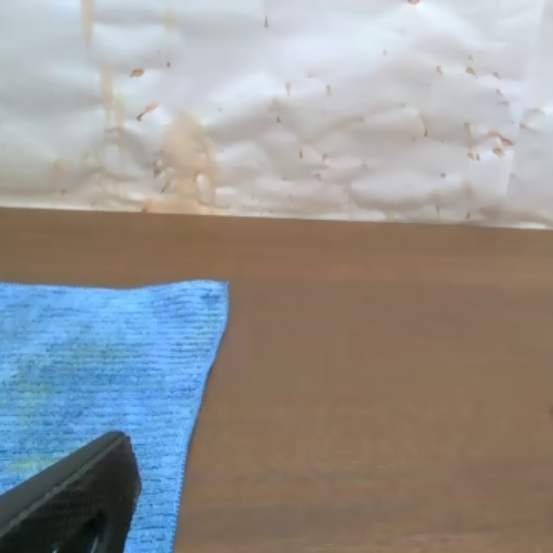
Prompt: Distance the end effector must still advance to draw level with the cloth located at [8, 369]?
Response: 19.4 cm

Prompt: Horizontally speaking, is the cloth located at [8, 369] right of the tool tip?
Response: no

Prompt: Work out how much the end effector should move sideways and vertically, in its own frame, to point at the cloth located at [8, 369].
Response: 24.4 cm to the left, 13.7 cm down

